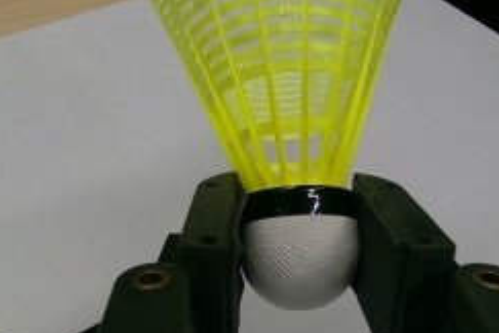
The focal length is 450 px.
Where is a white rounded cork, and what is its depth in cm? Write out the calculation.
Location: (300, 262)
Opposite edges: (300, 214), (300, 309)
Size in pixels = 309 - 214 = 95 px
Actual size ≈ 1.8 cm
Distance = focal length · actual size / size in pixels = 450 · 1.8 / 95 = 8.5 cm
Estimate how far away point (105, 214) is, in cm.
19.4
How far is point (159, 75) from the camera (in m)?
0.26
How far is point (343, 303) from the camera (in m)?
0.18
